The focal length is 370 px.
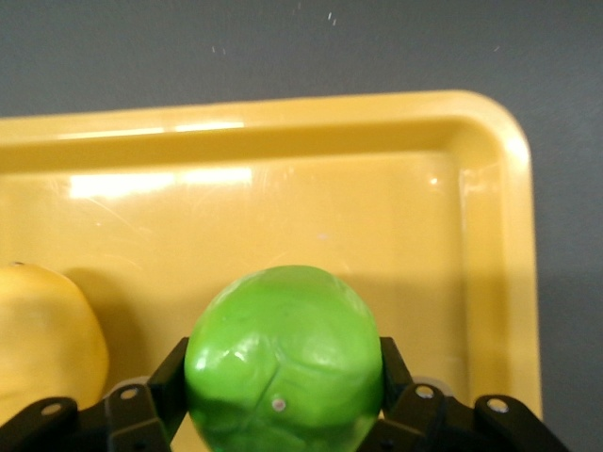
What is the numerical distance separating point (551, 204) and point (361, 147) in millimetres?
115

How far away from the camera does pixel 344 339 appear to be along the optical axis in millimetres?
121

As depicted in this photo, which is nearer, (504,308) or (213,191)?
(504,308)

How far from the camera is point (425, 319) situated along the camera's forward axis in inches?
8.14

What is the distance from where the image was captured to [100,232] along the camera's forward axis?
216mm

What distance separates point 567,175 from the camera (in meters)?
0.21

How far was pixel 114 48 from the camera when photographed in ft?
0.72

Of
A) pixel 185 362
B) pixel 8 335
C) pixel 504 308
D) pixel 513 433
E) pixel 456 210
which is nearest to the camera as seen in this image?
pixel 513 433

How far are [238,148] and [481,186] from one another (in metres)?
0.13

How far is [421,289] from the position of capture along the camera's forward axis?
0.679 ft

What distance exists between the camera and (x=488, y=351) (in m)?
0.19

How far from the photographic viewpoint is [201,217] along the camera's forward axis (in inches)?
8.40

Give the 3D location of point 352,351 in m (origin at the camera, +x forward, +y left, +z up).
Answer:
(0.120, -0.016, -0.041)

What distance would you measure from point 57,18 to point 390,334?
27.4 centimetres

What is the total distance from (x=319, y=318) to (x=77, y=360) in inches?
4.83

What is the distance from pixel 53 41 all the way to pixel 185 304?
0.18m

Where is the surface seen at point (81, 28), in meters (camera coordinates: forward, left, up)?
(0.219, 0.135, 0.121)

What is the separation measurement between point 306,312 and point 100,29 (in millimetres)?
216

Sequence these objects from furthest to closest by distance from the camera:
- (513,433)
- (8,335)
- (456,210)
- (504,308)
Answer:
(456,210), (504,308), (8,335), (513,433)

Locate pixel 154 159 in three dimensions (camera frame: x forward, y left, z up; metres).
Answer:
(0.209, 0.086, 0.039)

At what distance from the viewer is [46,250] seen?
21.7 cm

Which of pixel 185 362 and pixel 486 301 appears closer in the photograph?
pixel 185 362

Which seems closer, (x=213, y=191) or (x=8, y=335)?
(x=8, y=335)
